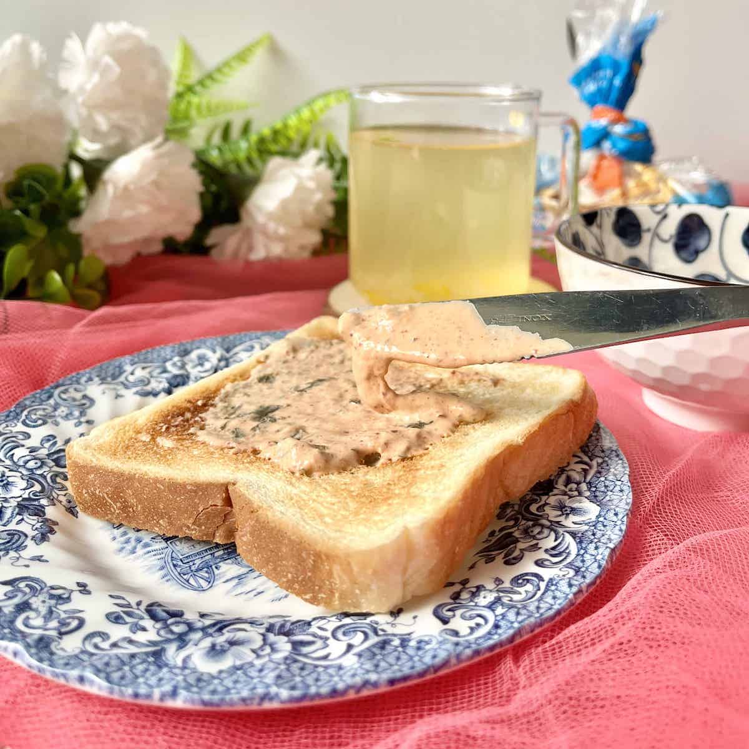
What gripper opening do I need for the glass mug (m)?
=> About 0.085 m.
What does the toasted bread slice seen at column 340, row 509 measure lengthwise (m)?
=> About 0.152 m.
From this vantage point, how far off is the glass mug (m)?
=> About 0.503 m.
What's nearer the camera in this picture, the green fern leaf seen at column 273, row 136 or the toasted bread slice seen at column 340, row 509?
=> The toasted bread slice.
